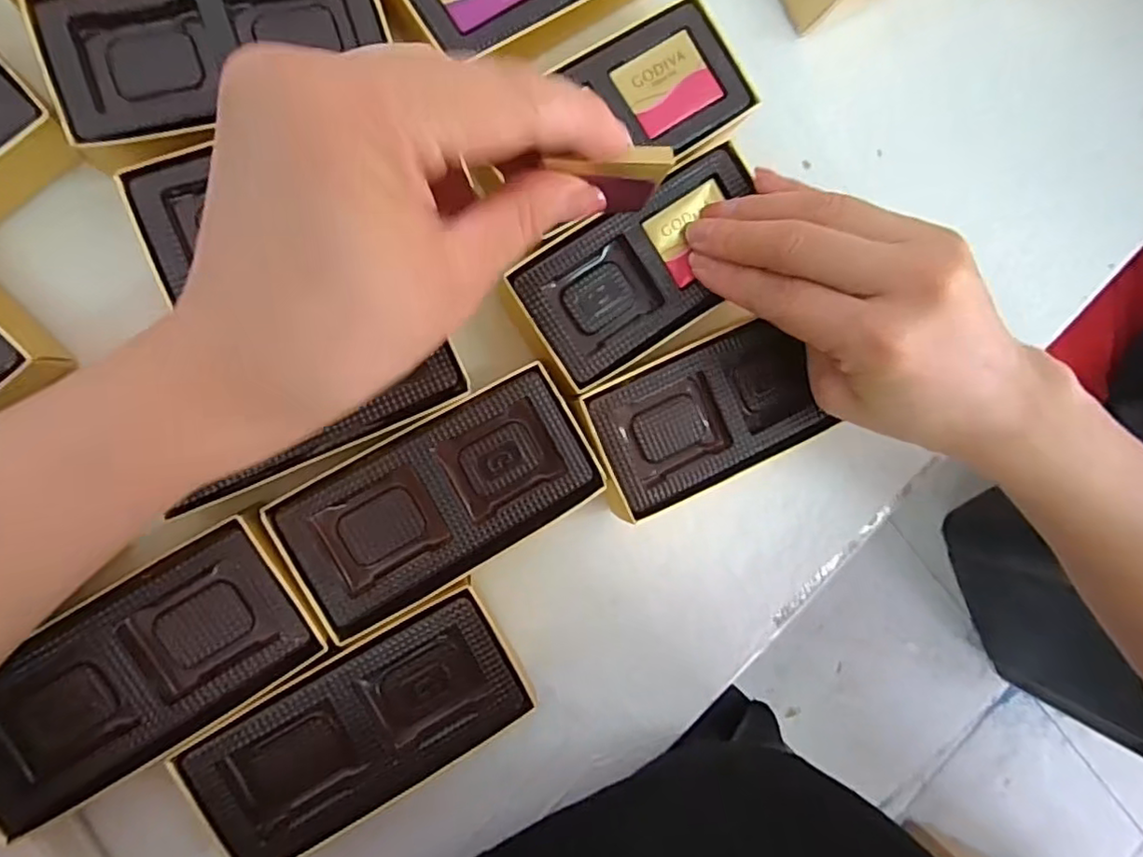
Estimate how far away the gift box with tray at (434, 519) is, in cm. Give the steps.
Edges: (300, 580), (574, 424)
True size ≈ 12.5 cm
Size in pixels = √((574 - 300)² + (580 - 424)²) = 315 px
Focal length ≈ 620 px
Distance from the camera = focal length · true size / size in pixels = 620 · 12.5 / 315 = 24.6 cm
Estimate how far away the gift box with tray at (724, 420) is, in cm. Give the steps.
Edges: (602, 460), (806, 363)
True size ≈ 9.8 cm
Size in pixels = √((806 - 602)² + (460 - 363)²) = 226 px
Distance from the camera = focal length · true size / size in pixels = 620 · 9.8 / 226 = 26.9 cm
